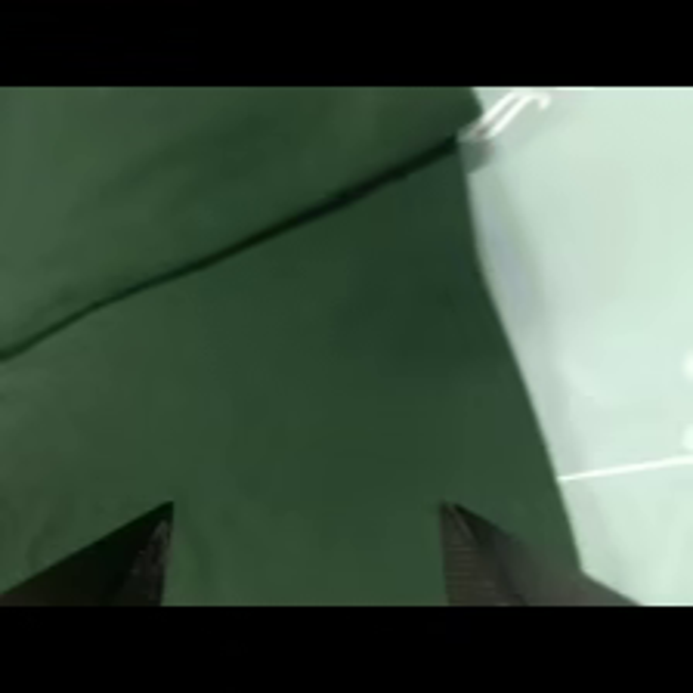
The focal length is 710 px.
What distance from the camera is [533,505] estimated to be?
0.250m

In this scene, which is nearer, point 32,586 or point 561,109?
point 32,586

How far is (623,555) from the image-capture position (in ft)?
0.777

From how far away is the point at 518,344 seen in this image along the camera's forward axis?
0.799ft

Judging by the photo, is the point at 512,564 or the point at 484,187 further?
the point at 484,187

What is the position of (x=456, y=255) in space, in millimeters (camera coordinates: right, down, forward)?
(54, -46, 248)

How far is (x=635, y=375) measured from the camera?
22.3 centimetres

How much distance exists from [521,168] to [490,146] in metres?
0.013

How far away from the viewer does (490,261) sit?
0.797 ft

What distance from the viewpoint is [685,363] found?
21.4 cm

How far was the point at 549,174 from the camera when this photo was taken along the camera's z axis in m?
0.226

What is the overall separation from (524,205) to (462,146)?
3.0 centimetres

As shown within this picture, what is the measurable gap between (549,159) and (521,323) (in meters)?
0.053

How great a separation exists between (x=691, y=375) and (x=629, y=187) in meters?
0.060

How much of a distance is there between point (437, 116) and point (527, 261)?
5.7cm

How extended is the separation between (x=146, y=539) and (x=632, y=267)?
0.537 ft

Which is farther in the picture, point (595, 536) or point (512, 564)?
point (595, 536)

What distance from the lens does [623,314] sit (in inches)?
8.74

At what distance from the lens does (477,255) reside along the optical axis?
245 mm

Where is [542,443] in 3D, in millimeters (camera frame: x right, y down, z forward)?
(84, 20, 246)

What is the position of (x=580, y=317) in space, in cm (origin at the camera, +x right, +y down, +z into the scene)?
(9.0, -2.2, 23.0)
